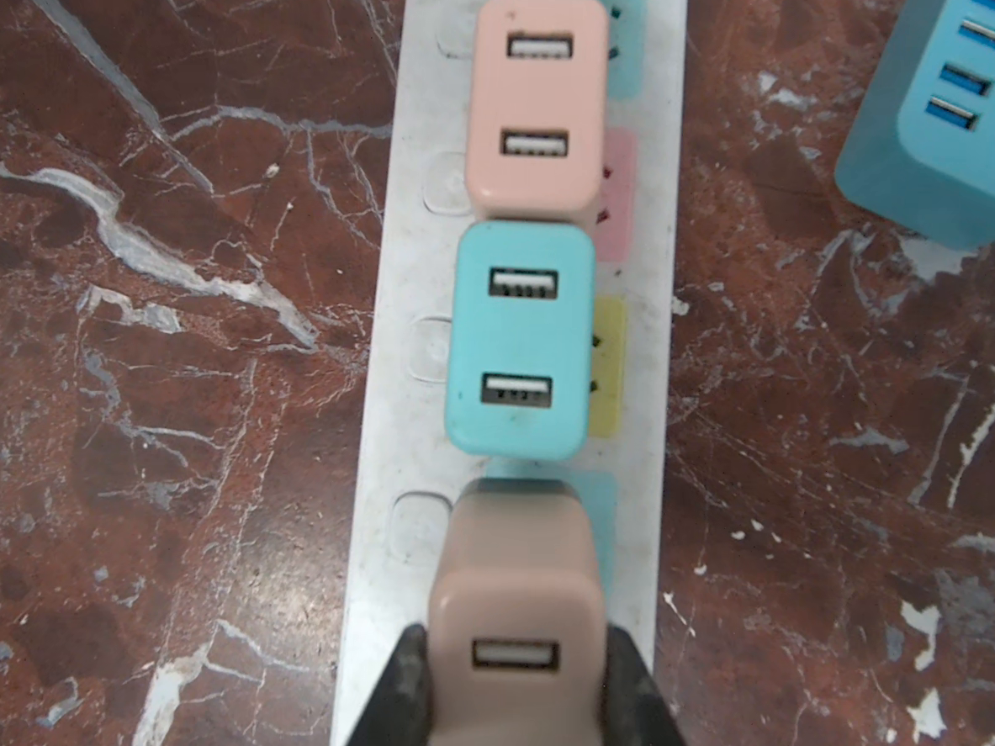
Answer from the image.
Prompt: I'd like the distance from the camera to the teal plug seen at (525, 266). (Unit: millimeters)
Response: 103 millimeters, roughly.

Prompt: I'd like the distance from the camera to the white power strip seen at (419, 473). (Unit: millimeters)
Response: 146 millimeters, roughly.

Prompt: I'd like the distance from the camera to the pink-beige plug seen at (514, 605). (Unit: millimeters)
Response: 81 millimeters, roughly.

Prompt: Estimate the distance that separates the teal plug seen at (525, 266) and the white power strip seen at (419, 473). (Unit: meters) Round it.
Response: The distance is about 0.07 meters.

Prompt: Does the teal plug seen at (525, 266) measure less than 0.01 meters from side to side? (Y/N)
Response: N

